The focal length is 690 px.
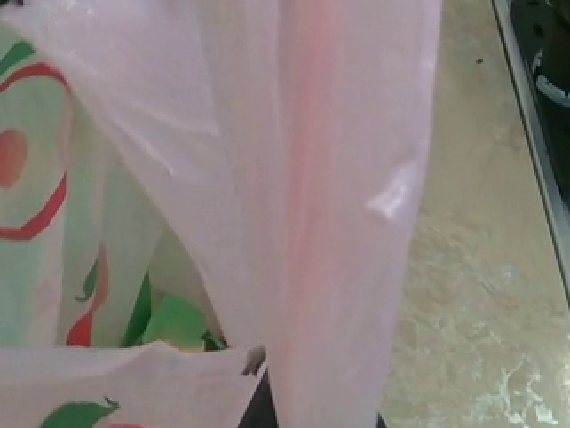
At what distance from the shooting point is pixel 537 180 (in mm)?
471

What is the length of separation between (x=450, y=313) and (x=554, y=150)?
5.80 inches

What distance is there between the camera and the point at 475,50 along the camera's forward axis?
546mm

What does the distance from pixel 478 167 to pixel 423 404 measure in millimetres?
172

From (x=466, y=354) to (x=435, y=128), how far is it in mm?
172

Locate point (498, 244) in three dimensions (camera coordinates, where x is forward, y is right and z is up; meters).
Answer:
(0.443, 0.136, -0.019)

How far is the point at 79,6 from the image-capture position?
189 mm

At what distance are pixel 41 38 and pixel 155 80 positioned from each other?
0.032 m

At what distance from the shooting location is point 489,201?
0.462 m

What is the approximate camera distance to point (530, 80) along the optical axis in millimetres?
518

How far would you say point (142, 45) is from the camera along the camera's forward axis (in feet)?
0.631

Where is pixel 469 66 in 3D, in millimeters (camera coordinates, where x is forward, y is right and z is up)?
(537, 147, 117)

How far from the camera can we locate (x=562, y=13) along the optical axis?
0.426 m

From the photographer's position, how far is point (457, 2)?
582 millimetres

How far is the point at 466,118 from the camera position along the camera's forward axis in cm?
50.6

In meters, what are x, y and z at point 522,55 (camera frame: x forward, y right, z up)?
(0.534, 0.189, 0.125)
